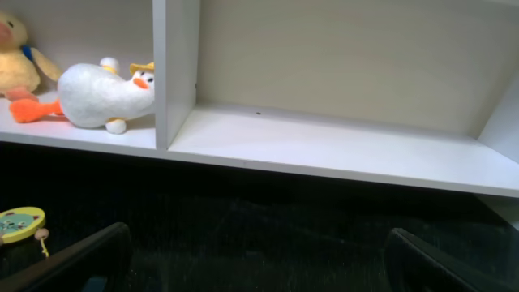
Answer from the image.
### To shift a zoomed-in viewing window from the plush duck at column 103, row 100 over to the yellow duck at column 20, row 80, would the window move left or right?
left

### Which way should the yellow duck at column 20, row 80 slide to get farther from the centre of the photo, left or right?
left

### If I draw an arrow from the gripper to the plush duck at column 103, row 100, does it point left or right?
left

